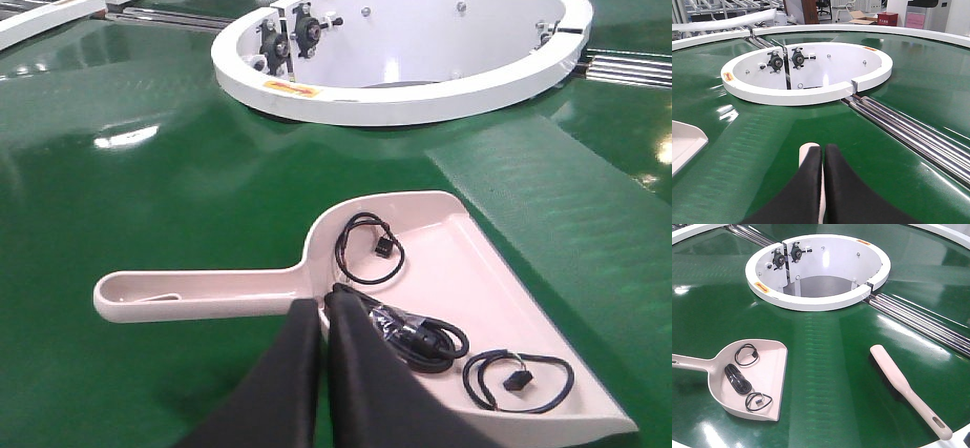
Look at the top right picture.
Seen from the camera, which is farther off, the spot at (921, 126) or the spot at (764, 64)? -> The spot at (764, 64).
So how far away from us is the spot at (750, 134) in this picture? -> 0.540 metres.
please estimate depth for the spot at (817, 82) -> 1.210 metres.
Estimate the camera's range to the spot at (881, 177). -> 0.416 metres.
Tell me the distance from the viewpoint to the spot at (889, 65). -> 0.833 metres.
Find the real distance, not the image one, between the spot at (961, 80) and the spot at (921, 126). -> 0.369 metres.
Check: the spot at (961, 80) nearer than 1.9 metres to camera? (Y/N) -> Y.
